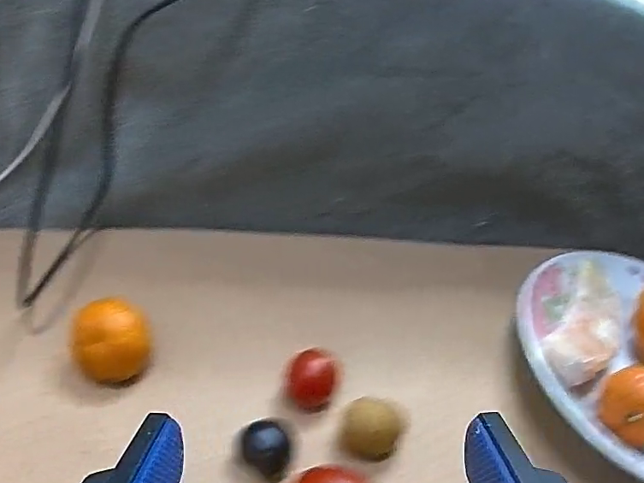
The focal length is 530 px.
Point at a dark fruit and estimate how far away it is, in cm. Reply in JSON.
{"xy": [264, 446], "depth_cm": 19.2}
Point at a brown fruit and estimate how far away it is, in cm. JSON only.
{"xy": [374, 427], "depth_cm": 20.2}
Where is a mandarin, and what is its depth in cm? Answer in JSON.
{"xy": [109, 338], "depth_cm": 20.7}
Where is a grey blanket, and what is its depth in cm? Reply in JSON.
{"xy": [334, 76], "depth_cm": 25.5}
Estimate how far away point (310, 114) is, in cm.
26.8
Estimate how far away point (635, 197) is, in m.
0.329
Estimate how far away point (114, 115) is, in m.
0.255
